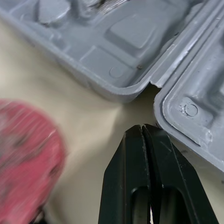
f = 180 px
In this photo, of the spot at <37, 16> and the red tape roll @ <13, 159>, the one closer to the camera is the red tape roll @ <13, 159>.
The camera sees the spot at <9, 192> at a depth of 3.2 inches.
Given the spot at <25, 186> and the spot at <105, 117>, the farther one from the lens is the spot at <105, 117>.
The camera's distance to the spot at <52, 202> comes out to 3.6 inches.
A straight line from the spot at <52, 202> to the red tape roll @ <13, 159> would be 1.1 inches long.
